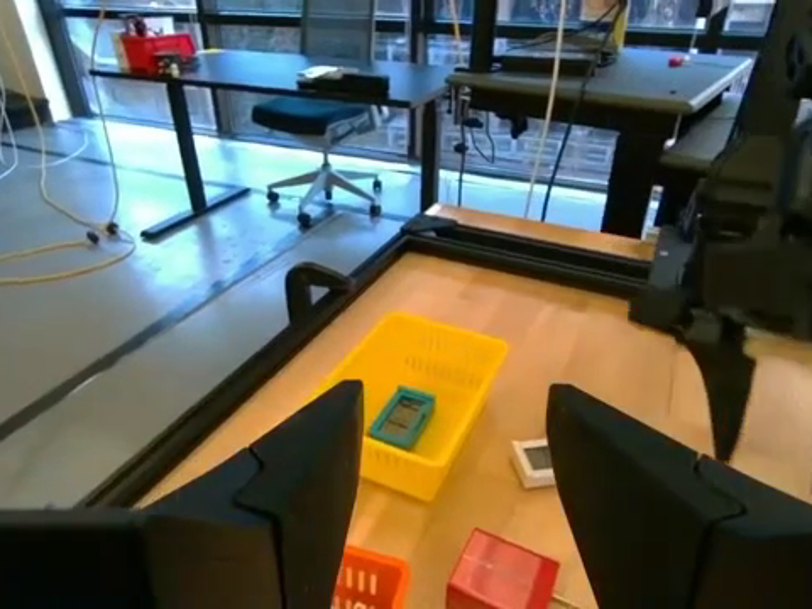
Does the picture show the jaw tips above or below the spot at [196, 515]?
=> above
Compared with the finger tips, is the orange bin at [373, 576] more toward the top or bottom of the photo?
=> bottom
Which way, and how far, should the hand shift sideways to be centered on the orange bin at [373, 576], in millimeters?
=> left by 26 millimeters
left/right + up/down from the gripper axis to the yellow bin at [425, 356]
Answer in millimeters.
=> right by 9 millimeters and down by 153 millimeters
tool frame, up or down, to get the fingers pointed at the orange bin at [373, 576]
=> down
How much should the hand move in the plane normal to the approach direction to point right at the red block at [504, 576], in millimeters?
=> right by 49 millimeters and down by 199 millimeters
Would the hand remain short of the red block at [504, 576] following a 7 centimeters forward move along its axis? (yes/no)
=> yes
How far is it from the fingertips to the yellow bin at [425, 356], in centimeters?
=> 38.9 centimeters
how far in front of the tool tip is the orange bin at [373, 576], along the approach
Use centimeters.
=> 13.0 centimeters
